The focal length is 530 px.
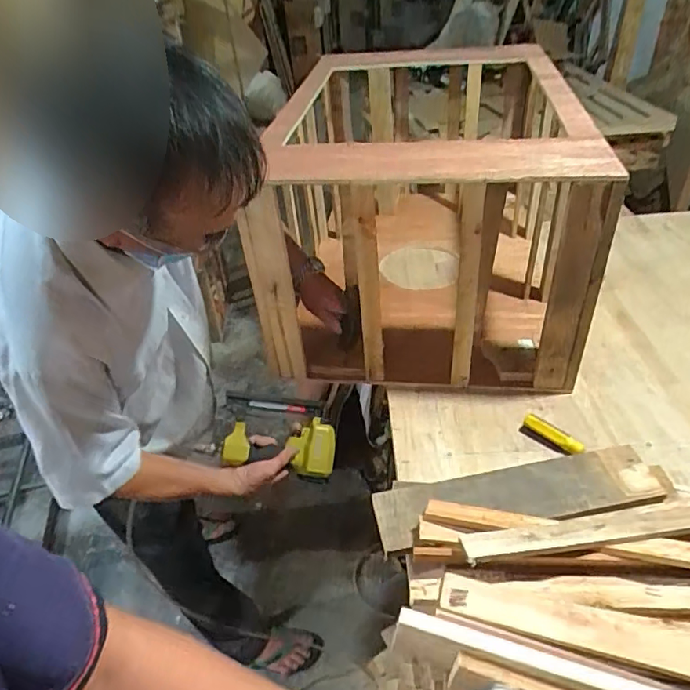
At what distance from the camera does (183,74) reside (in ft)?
1.65

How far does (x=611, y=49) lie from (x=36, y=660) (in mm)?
2231

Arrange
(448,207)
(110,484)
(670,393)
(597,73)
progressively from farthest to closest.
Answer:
(597,73), (448,207), (670,393), (110,484)

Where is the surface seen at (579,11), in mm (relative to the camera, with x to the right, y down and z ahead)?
(761, -1082, 1730)

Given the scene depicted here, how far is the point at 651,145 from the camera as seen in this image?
4.728ft

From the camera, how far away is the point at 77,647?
0.33m

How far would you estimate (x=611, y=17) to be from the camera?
171.9 cm

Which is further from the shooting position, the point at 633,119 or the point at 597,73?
the point at 597,73

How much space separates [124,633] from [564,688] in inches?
14.24

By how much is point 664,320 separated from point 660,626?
644 millimetres

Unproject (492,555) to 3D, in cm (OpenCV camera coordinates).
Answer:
(16.1, 23.0, 58.2)

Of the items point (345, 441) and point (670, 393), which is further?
point (345, 441)

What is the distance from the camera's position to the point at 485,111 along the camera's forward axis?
1.62m

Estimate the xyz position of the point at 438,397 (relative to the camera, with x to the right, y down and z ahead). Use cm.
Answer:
(16.1, 9.1, 91.4)

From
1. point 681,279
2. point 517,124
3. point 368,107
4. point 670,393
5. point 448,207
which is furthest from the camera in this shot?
point 368,107

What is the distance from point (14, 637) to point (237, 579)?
1.23 metres

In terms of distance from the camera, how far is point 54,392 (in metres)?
0.65

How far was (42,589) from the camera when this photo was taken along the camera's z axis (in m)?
0.32

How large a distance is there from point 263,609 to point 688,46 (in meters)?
2.19

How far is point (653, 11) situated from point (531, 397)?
159.3 centimetres

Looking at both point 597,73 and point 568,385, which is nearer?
point 568,385

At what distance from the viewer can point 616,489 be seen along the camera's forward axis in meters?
0.68

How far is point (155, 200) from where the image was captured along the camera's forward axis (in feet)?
1.78
